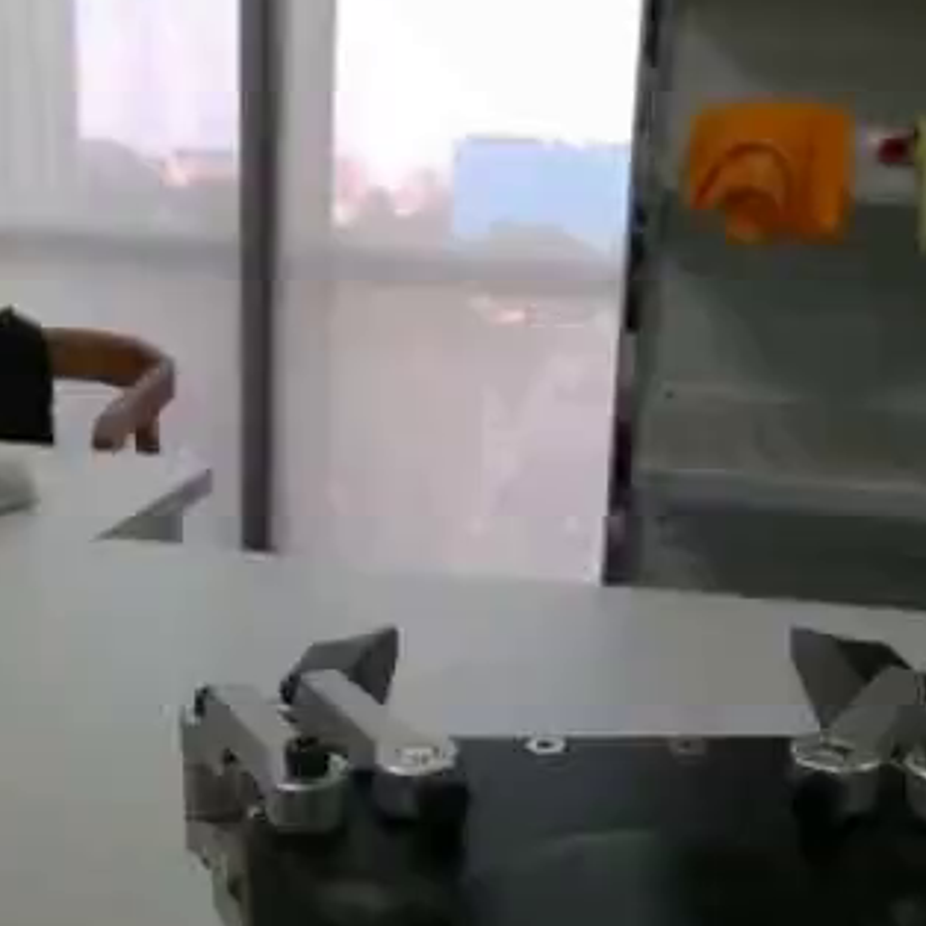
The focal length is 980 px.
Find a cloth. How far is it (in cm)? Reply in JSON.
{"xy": [768, 151], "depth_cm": 107.7}
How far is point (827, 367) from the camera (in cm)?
150.4
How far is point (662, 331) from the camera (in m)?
1.52
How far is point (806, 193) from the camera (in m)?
1.08
